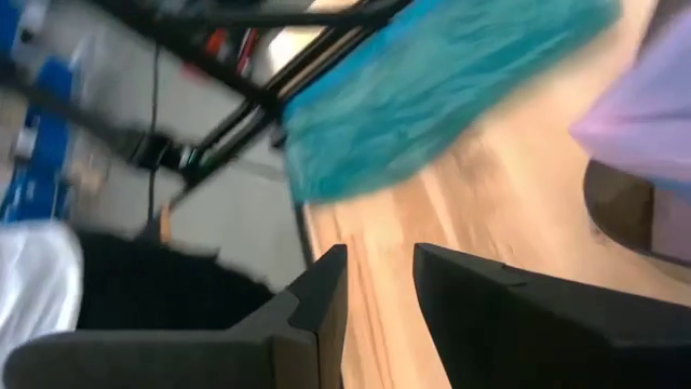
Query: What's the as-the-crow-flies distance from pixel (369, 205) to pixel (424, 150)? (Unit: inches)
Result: Straight line: 4.0 inches.
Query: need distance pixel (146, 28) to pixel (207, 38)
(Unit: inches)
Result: Estimated: 2.9 inches.
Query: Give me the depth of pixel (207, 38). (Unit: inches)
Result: Roughly 18.7 inches.
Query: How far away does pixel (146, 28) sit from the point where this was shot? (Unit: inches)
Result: Approximately 17.1 inches.
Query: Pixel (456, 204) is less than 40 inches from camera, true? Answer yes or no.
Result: Yes
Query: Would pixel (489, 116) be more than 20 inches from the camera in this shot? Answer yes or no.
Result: No
